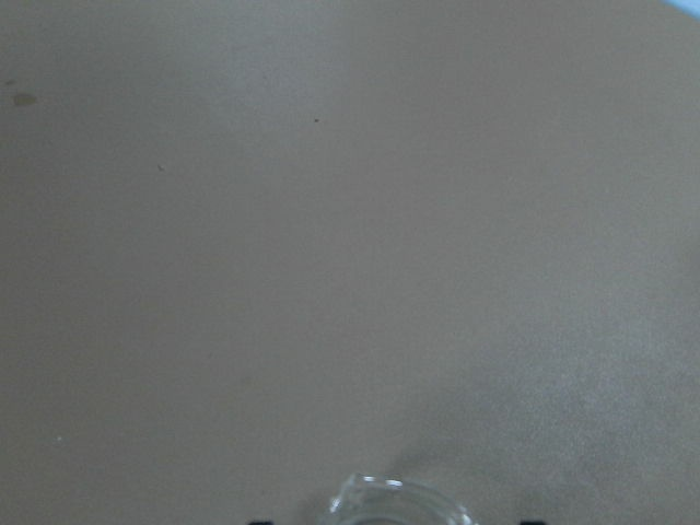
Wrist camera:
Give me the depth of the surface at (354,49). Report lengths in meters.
0.358 m.
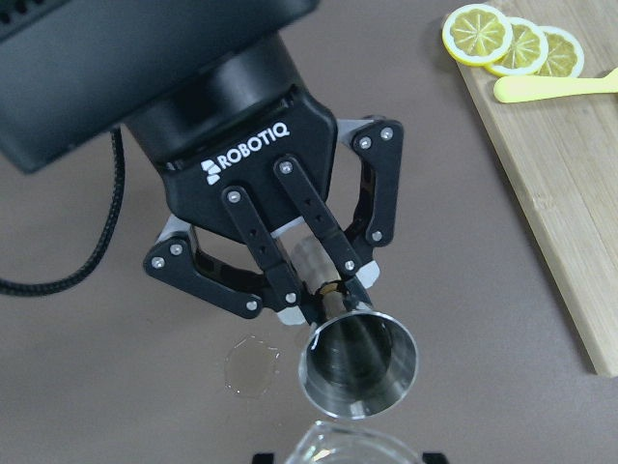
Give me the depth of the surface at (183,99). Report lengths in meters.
0.156 m.
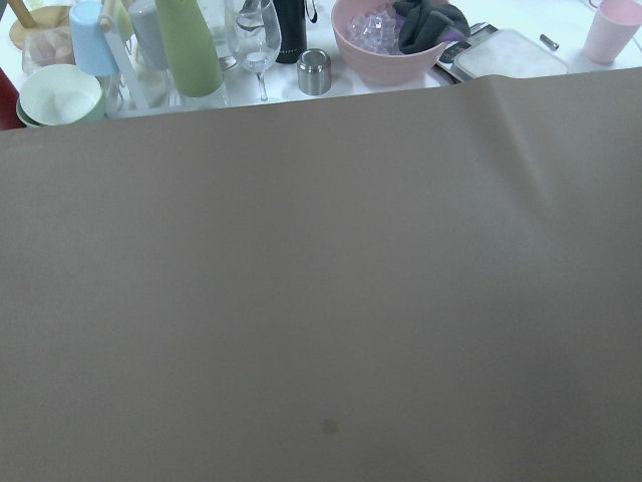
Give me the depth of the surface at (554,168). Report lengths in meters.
0.570 m.
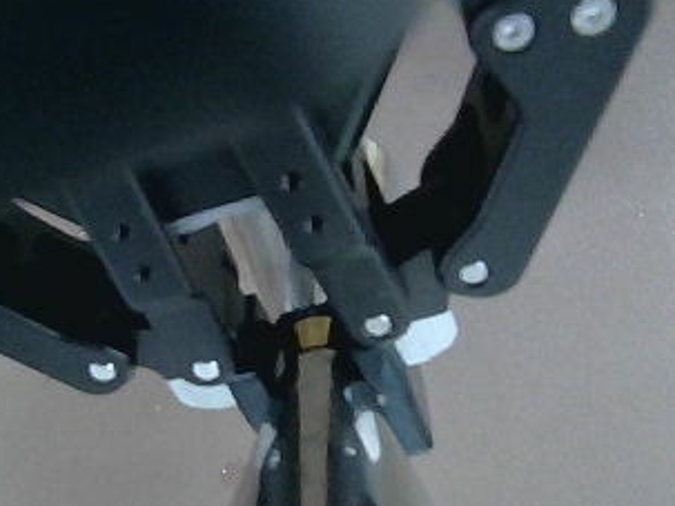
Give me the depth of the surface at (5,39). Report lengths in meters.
0.059 m.
